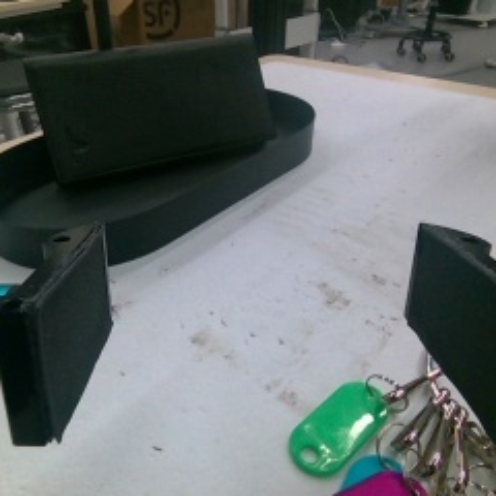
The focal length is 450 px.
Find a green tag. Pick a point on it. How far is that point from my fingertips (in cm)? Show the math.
Where the fingertips would meet: pixel (257, 277), depth ≈ 11.4 cm
Green tag: pixel (346, 420), depth ≈ 17.6 cm
Ahead = object depth - fingertip depth = 17.6 - 11.4 = 6.2 cm
Right of the fingertips ≈ 4.0 cm
Down from the fingertips ≈ 6.1 cm
Straight-line distance = √(ahead² + right² + down²) = √(6.2² + 4.0² + 6.1²) = 9.6 cm
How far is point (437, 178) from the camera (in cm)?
34.7
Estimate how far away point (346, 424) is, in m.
0.17
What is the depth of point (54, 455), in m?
0.17
